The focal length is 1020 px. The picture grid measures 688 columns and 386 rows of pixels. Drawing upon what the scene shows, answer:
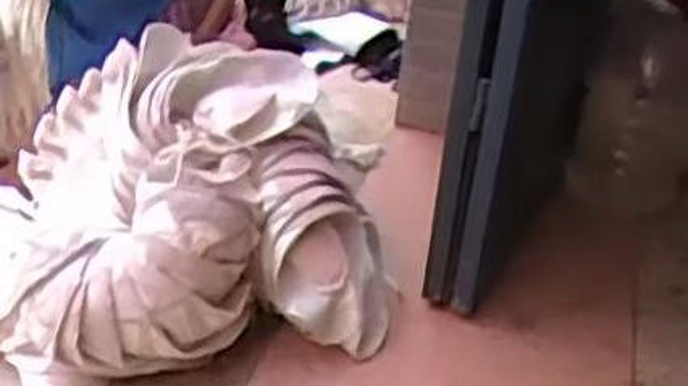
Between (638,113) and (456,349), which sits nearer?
(456,349)

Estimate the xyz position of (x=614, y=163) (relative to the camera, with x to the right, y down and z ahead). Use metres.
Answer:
(0.519, -0.056, 1.990)

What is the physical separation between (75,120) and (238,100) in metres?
0.254

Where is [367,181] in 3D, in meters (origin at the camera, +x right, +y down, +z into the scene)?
(0.050, -0.025, 2.215)

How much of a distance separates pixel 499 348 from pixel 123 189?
0.618 meters

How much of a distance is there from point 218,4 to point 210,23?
43mm

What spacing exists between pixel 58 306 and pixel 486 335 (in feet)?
2.138

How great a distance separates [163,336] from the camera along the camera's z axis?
1.368 meters

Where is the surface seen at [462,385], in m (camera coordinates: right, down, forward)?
(0.171, 0.278, 1.500)

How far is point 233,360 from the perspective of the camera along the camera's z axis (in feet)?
4.958

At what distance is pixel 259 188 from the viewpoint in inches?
59.49

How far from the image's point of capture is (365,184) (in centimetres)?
222.4

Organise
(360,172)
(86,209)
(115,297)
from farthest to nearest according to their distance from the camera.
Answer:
(360,172) → (86,209) → (115,297)

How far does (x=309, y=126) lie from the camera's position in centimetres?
160.1

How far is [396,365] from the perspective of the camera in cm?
150.8

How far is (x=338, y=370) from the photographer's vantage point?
1.504 m

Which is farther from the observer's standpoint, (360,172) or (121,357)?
(360,172)

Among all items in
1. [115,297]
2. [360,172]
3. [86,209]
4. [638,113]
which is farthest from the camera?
[360,172]

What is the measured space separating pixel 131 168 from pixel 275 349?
0.340 m

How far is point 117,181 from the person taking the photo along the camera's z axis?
4.824ft

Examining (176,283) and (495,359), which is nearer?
(176,283)

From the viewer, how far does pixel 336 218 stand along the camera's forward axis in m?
1.509

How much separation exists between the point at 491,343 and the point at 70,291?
2.108 feet
